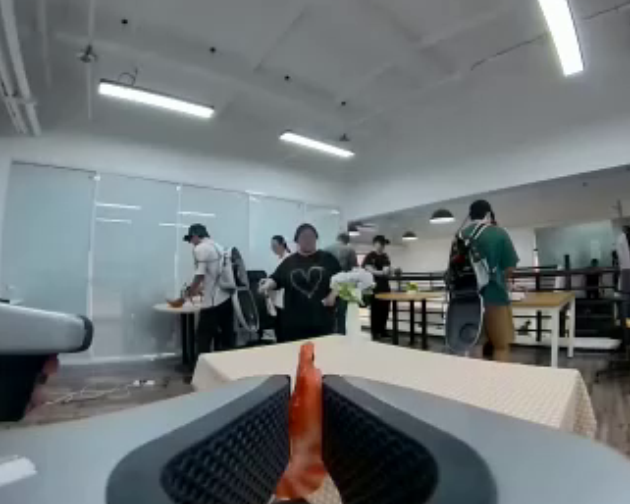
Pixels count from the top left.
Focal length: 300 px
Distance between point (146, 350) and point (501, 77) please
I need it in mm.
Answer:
5763 millimetres.
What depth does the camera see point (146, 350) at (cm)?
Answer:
336.9 centimetres.
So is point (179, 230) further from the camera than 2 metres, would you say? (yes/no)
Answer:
Yes.
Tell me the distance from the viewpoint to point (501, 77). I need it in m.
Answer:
3.138 metres.
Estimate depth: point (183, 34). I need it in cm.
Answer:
261.2 centimetres.
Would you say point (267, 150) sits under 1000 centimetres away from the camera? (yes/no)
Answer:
Yes.
